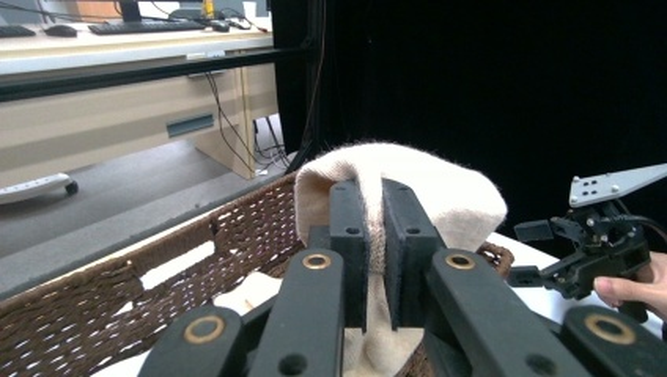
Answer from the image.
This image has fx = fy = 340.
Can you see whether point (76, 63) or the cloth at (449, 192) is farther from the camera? point (76, 63)
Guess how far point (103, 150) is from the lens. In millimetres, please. 1318 mm
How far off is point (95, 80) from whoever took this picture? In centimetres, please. 94.3 cm
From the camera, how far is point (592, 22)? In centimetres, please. 89.6 cm
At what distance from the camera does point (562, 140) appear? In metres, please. 1.037 m
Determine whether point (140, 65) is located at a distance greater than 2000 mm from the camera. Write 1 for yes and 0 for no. 0
